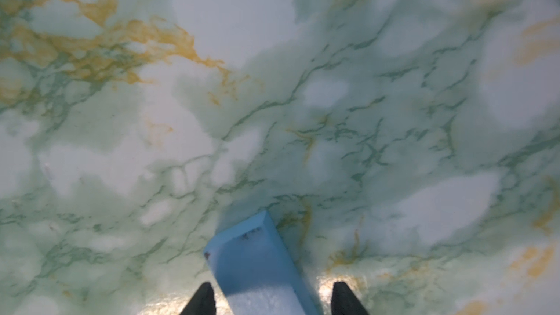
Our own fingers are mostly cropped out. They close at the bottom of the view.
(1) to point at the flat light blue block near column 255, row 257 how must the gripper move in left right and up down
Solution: 0.005 m left / 0.014 m up.
